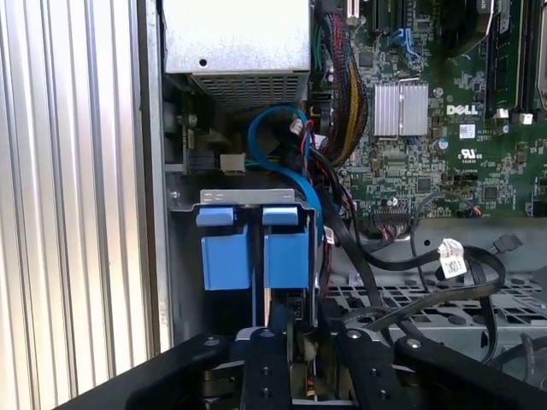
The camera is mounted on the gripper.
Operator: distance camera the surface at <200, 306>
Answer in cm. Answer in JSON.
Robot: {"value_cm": 21.6}
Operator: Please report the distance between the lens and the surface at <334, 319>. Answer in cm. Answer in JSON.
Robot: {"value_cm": 13.0}
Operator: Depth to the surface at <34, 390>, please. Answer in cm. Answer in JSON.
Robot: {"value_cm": 34.1}
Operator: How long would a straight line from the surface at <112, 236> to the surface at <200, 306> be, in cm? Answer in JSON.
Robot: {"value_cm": 15.7}
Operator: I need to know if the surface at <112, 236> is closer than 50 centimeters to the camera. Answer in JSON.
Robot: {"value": true}
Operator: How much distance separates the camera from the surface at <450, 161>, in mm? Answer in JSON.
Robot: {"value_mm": 287}
